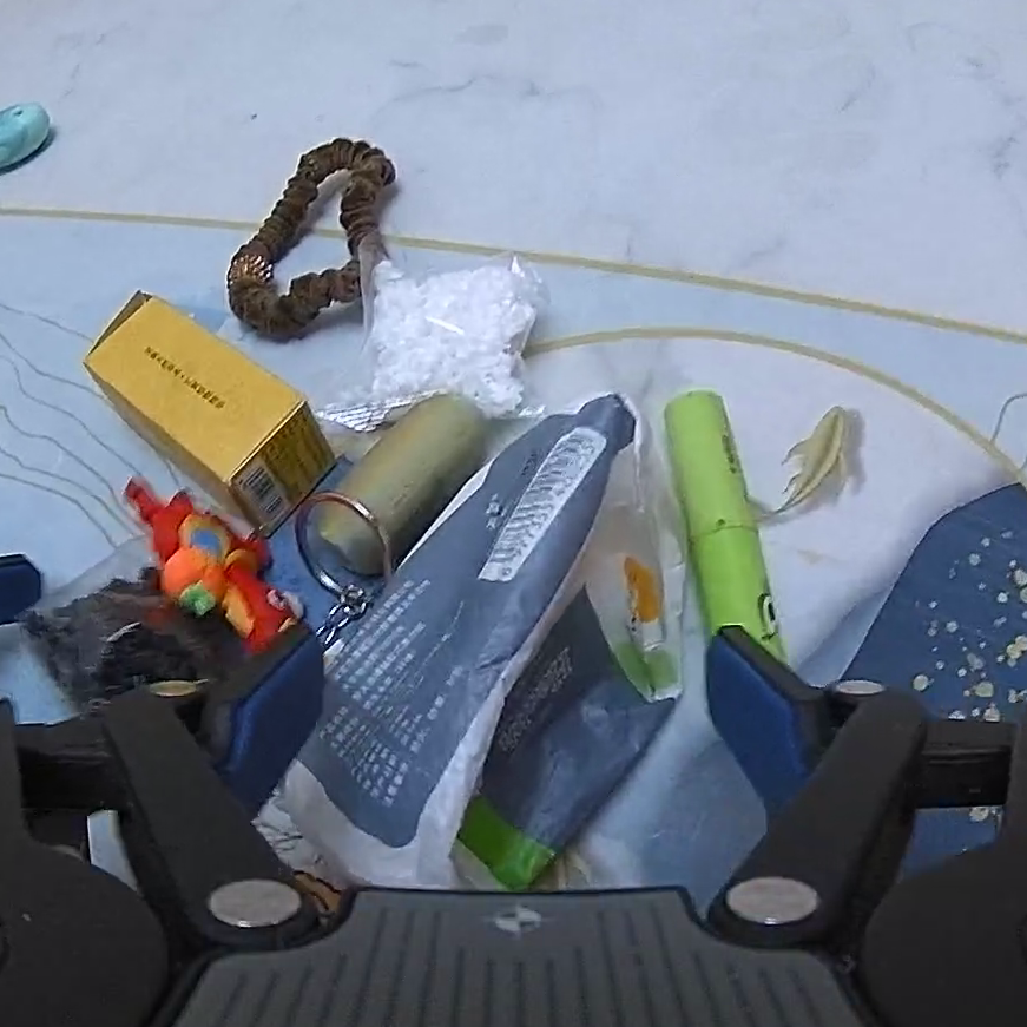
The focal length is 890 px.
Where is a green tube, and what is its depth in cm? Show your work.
Location: (718, 519)
Endpoints: (684, 537), (756, 521)
Size in the image = √((756 − 684)² + (537 − 521)²) = 74 px
True size ≈ 1.8 cm
Depth = focal length × true size ÷ size in the image = 890 × 1.8 ÷ 74 = 21.6 cm
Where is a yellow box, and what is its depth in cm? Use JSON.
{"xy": [210, 407], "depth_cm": 21.7}
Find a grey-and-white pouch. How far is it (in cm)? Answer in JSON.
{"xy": [453, 637], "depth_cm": 14.4}
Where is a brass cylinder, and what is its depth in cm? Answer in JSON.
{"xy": [405, 484], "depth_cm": 21.4}
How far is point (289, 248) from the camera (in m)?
0.292
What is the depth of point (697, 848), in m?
0.179
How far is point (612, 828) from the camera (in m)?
0.184
